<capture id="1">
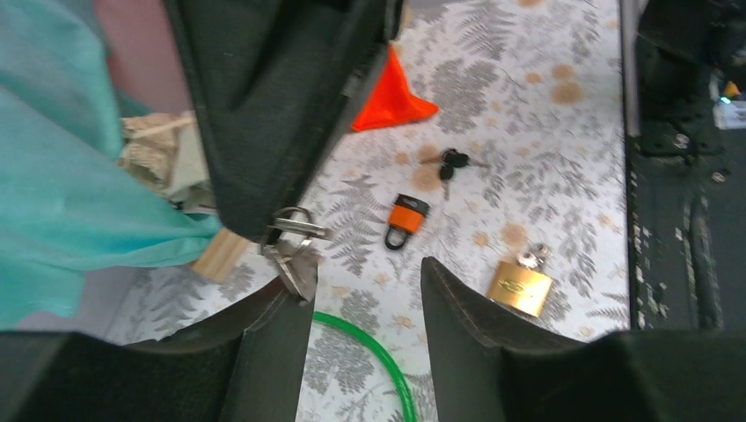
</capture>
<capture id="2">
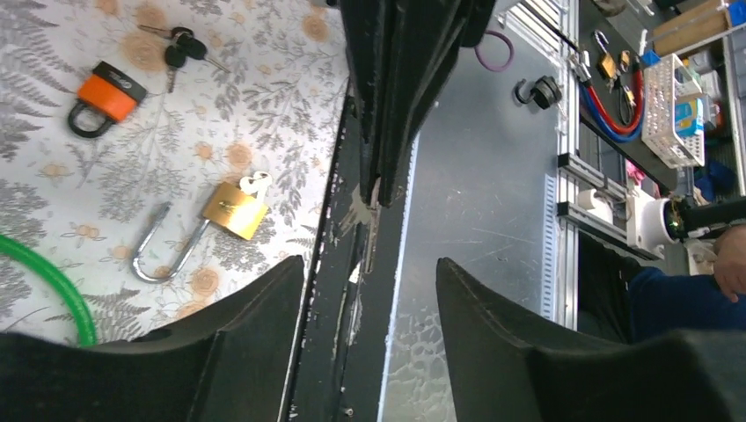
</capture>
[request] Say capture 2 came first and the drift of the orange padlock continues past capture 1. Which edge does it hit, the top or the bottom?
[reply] the bottom
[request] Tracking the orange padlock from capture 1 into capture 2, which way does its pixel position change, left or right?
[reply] left
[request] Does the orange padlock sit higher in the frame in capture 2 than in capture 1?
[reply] yes
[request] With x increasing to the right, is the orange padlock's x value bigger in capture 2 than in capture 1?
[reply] no
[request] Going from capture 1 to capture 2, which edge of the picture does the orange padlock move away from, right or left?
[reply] right
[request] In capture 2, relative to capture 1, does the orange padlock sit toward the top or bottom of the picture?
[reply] top
